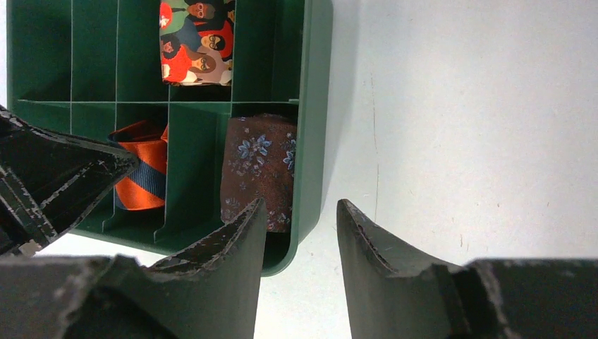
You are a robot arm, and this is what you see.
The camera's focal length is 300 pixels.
> How far from the camera would you say the spot at pixel (x=8, y=155) is? Report lengths in cm. Roughly is fine. Tell me briefly.
The spot at pixel (x=8, y=155) sits about 15 cm away.
> Given the spot at pixel (x=269, y=13) and the spot at pixel (x=193, y=25), return the one farther from the camera. Tell me briefly.
The spot at pixel (x=269, y=13) sits farther back.
> Estimate, in the real 3D scene, the distance from the spot at pixel (x=269, y=13) to the spot at pixel (x=441, y=118). Report lengths in cm. Roughly is fine. Tell me briefly.
It's about 17 cm.
> Depth to the spot at pixel (x=580, y=293), please. Report lengths in cm. Roughly is fine. Tell me briefly.
Roughly 3 cm from the viewpoint.
